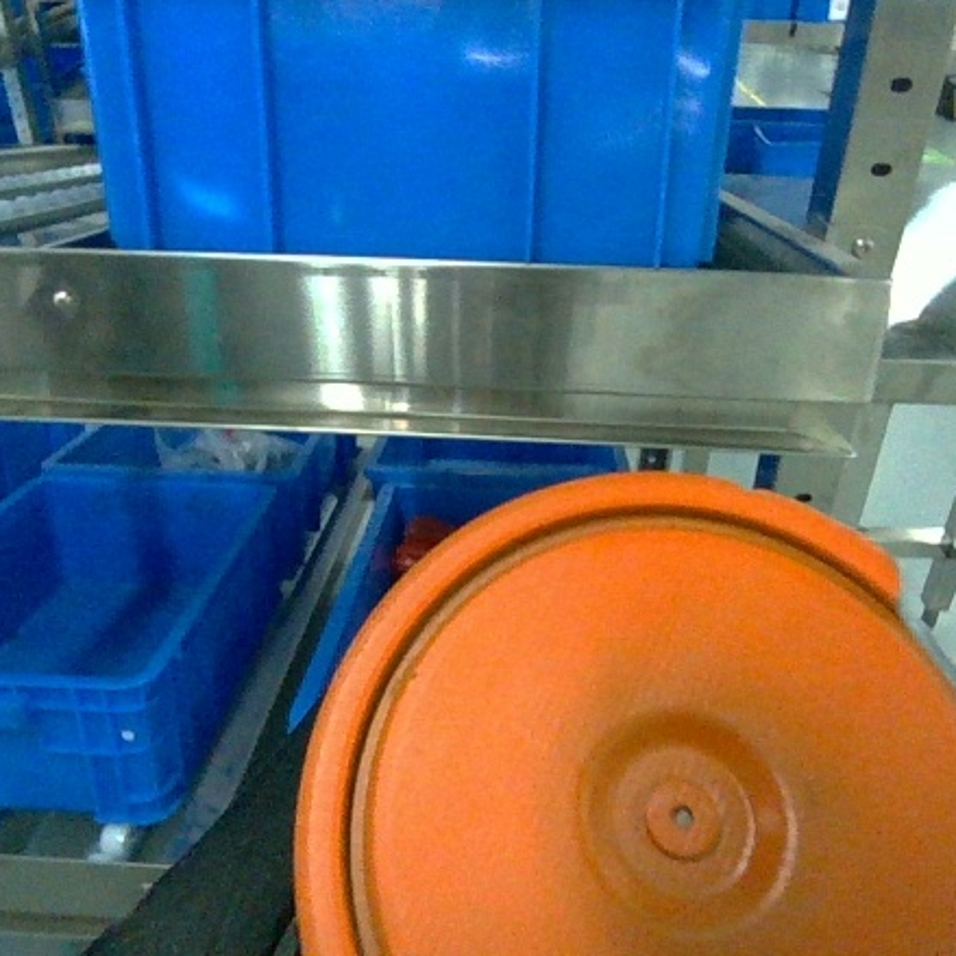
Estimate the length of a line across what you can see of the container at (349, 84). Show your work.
True size ~ 31.7 cm
Edges: (89, 79), (731, 93)
Size in pixels = sqrt((731 - 89)**2 + (93 - 79)**2) = 642 px
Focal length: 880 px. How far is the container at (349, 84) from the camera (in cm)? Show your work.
Distance = focal length * true size / size in pixels = 880 * 31.7 / 642 = 43.5 cm
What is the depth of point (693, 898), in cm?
7.7
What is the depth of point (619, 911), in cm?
7.6
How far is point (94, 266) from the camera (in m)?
0.45
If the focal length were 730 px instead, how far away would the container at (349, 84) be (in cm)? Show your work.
Distance = focal length * true size / size in pixels = 730 * 31.7 / 642 = 36.0 cm
